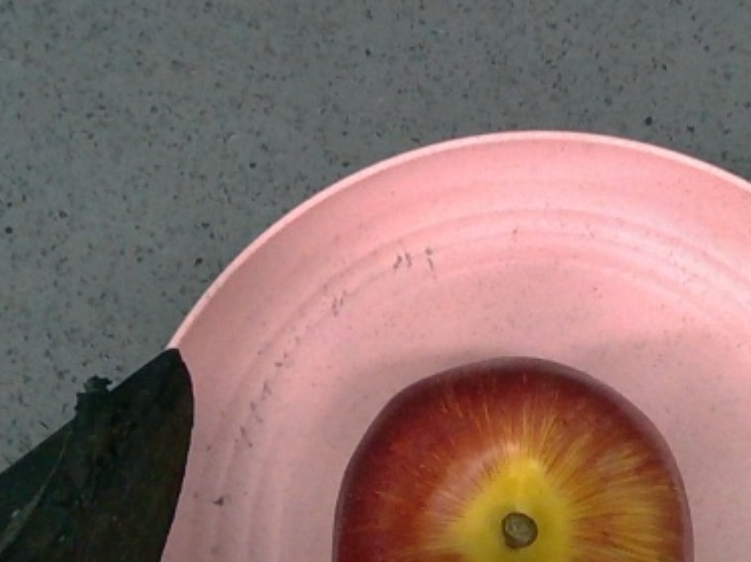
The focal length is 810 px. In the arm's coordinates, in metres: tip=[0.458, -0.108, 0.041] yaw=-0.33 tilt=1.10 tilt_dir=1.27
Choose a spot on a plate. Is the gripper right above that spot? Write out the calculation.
Plate: pixel (625, 262)
Spot straight below the gripper: (506, 509)
Gap right in the image ≈ 0.040 m
Gap up in the image ≈ 0.087 m
Image right, in the arm's axes = (cos(yaw), sin(yaw)) = (cos(-0.33), sin(-0.33)) = (0.946, -0.324)
Image up, in the arm's axes = (-sin(yaw), cos(yaw)) = (0.324, 0.946)
Move = gap right × image right + gap up × image up = 0.040 × (0.946, -0.324) + 0.087 × (0.324, 0.946) = (0.066, 0.069) m
New position = tip + move = (0.458, -0.108) + (0.066, 0.069) = (0.524, -0.039) m
Length of the move = √(0.066² + 0.069²) = 0.095 m
Lined up (within 0.02 m)? 0.095 ≥ 0.02, so no
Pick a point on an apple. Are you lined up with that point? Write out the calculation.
Apple: pixel (512, 560)
Spot straight below the gripper: (506, 509)
Gap right in the image ≈ 0.001 m
Gap up in the image ≈ -0.009 m
Image right, in the arm's axes = (cos(yaw), sin(yaw)) = (cos(-0.33), sin(-0.33)) = (0.946, -0.324)
Image up, in the arm's axes = (-sin(yaw), cos(yaw)) = (0.324, 0.946)
Move = gap right × image right + gap up × image up = 0.001 × (0.946, -0.324) + (-0.009) × (0.324, 0.946) = (-0.002, -0.009) m
New position = tip + move = (0.458, -0.108) + (-0.002, -0.009) = (0.456, -0.117) m
Length of the move = √((-0.002)² + (-0.009)²) = 0.009 m
Lined up (within 0.02 m)? 0.009 < 0.02, so yes
